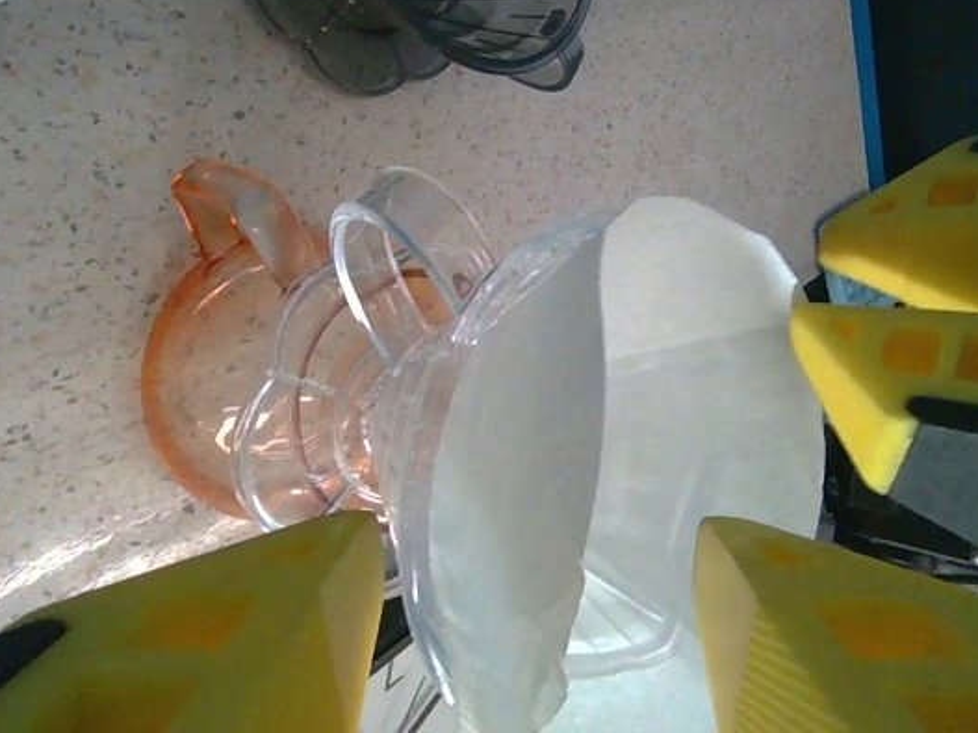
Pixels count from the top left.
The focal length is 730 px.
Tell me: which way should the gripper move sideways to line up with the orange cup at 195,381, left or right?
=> Left
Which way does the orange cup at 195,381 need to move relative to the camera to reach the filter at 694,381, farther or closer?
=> Closer
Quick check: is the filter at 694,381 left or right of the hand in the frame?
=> Right
